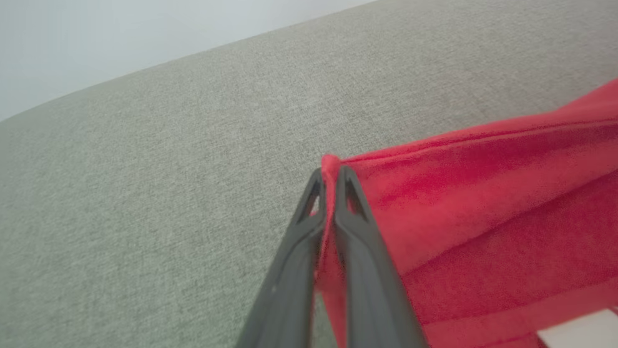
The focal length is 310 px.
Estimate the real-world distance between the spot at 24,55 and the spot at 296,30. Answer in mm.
Straight-line distance, the spot at 24,55 to the spot at 296,30: 406 mm.
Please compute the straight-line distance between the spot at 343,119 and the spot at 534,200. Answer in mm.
In the real scene, the spot at 343,119 and the spot at 534,200 are separated by 104 mm, point to point.
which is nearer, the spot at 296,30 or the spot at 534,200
Looking at the spot at 296,30 and the spot at 534,200, what sits nearer the lens is the spot at 534,200.
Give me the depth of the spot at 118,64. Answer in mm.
The spot at 118,64 has a depth from the camera of 461 mm.
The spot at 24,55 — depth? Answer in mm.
From where the picture was taken, the spot at 24,55 is about 419 mm away.
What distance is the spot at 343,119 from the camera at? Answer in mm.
The spot at 343,119 lies at roughly 177 mm from the camera.
